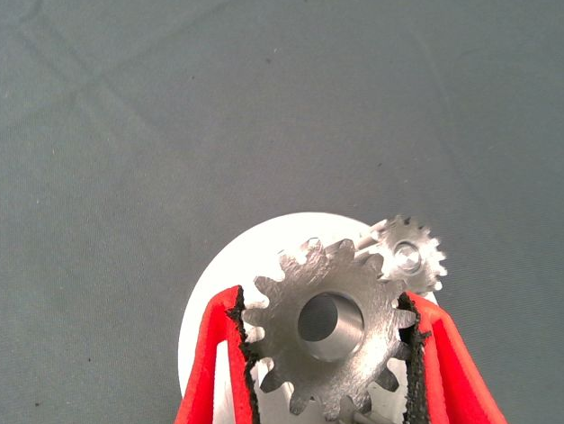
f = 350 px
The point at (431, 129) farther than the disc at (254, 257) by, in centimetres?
About 5.0 centimeters
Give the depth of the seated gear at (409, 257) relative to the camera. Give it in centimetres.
About 16.3 centimeters
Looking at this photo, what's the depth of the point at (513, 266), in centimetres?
About 21.4 centimeters
